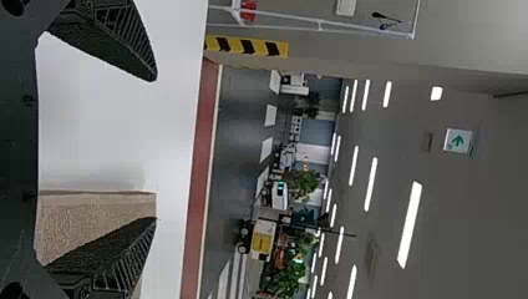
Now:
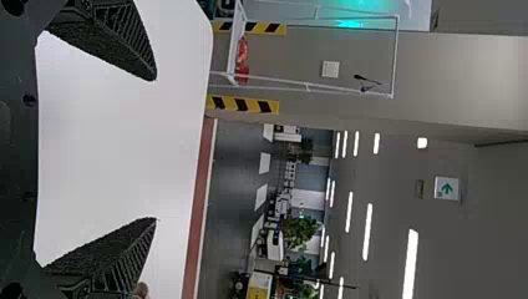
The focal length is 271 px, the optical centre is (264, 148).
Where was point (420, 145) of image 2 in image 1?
[433, 96]
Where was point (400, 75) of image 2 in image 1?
[424, 13]
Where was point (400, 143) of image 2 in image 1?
[412, 95]
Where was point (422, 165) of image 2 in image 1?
[434, 117]
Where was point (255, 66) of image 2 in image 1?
[263, 2]
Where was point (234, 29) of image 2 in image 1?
out of view
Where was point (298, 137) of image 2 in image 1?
[305, 90]
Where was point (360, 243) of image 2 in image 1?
[362, 196]
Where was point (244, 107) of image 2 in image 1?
[251, 49]
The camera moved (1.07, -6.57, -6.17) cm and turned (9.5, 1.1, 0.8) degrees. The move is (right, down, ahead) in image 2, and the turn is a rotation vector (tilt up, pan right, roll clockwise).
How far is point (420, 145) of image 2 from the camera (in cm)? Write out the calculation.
Same point in image 1: (433, 96)
Lens distortion: small
Corrected for the turn = (433, 96) rotated by (-9.5, -1.1, -0.8) degrees = (422, 140)
Shift in y = 140 - 145 = -5 px, too small to triangulate
Depth by eye ≈ 381.0 cm
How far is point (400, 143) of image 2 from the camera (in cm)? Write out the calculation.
Same point in image 1: (412, 95)
Lens distortion: small
Corrected for the turn = (412, 95) rotated by (-9.5, -1.1, -0.8) degrees = (402, 139)
Shift in y = 139 - 143 = -4 px, too small to triangulate
Depth by eye ≈ 468.9 cm
